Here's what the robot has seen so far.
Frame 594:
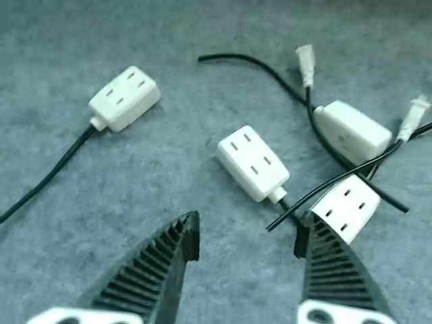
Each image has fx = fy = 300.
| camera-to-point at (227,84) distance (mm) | 260 |
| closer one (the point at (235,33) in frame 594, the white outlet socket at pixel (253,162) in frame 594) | white outlet socket at pixel (253,162) in frame 594 |
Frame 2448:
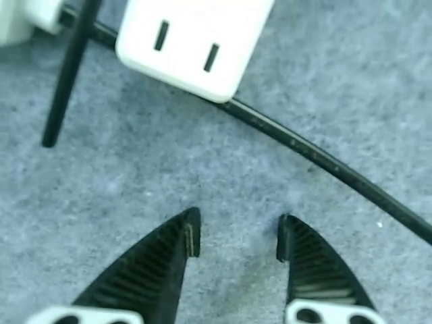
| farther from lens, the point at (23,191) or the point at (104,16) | point at (23,191) |
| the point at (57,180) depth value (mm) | 114 |
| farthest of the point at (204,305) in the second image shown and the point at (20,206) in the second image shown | point at (204,305) in the second image shown |
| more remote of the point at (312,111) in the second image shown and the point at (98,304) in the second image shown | point at (312,111) in the second image shown |
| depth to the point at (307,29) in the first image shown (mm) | 296 |
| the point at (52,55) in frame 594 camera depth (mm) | 264 |
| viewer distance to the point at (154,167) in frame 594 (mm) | 219 |
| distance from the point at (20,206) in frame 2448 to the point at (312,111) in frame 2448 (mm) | 115 |
